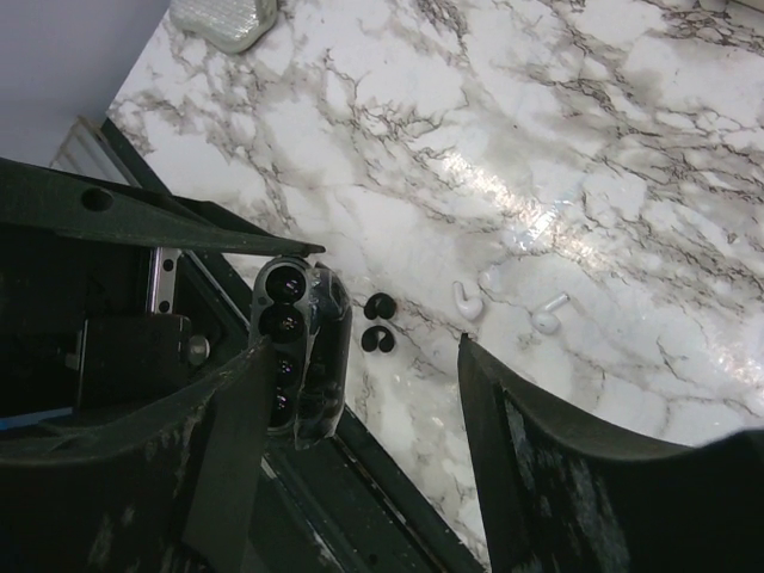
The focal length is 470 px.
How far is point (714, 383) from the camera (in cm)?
28.6
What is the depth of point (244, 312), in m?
0.456
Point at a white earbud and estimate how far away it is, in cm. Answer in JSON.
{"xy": [470, 307], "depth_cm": 34.7}
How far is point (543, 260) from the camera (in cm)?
33.7
